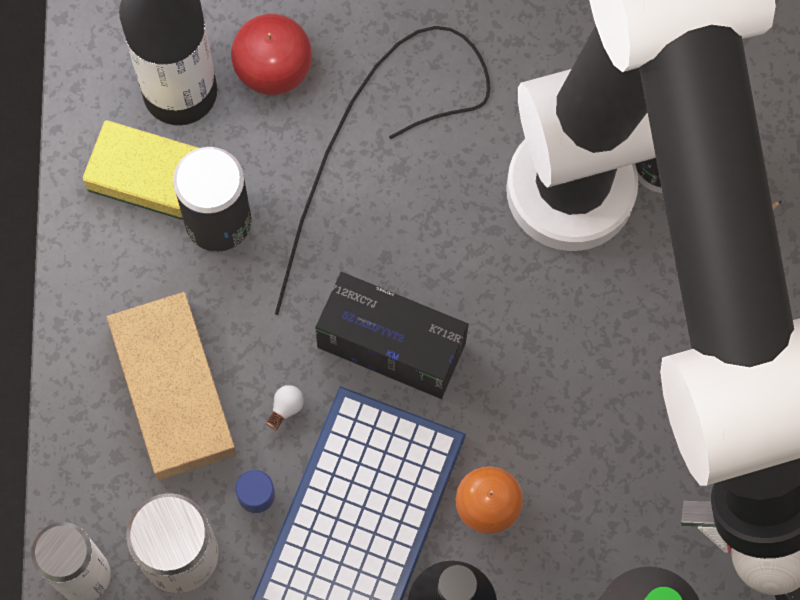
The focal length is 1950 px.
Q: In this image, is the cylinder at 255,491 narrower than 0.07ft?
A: No
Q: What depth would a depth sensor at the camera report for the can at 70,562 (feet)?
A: 6
